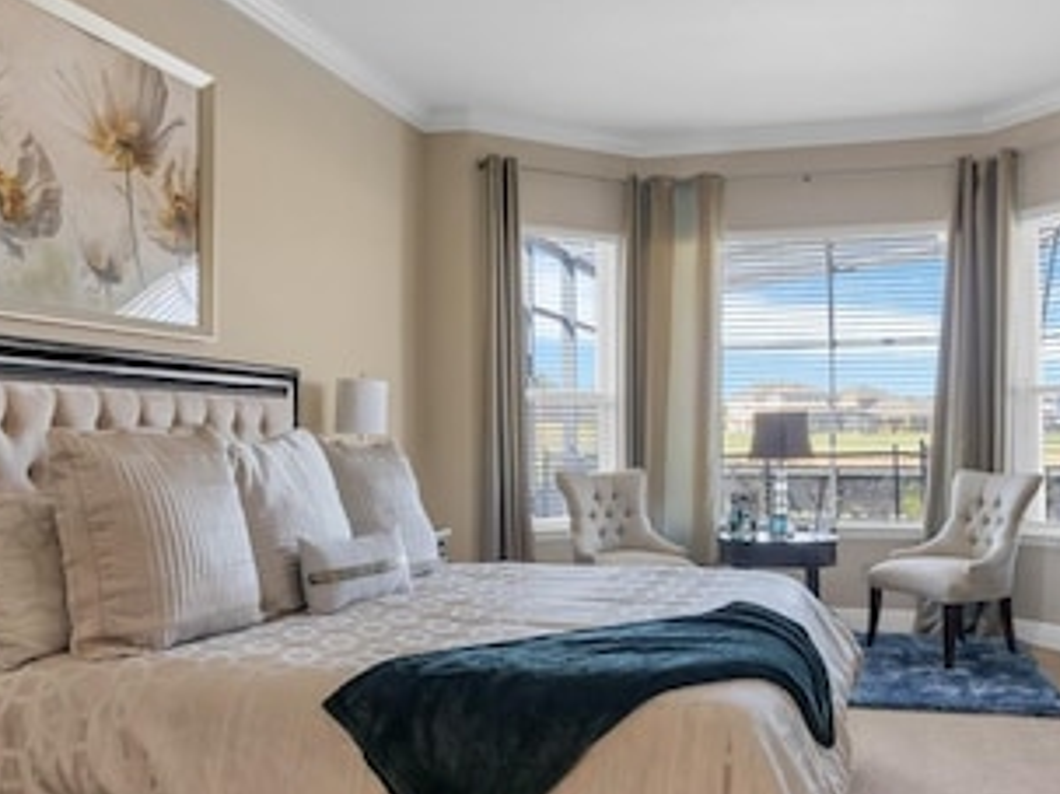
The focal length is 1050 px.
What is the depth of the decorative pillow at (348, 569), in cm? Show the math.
Opposite edges: (300, 580), (408, 564)
Actual span ≈ 32.2 cm
Apparent span = √((408 − 300)² + (580 − 564)²) = 109 px
Depth = focal length × actual span / apparent span = 1050 × 32.2 / 109 = 310.2 cm
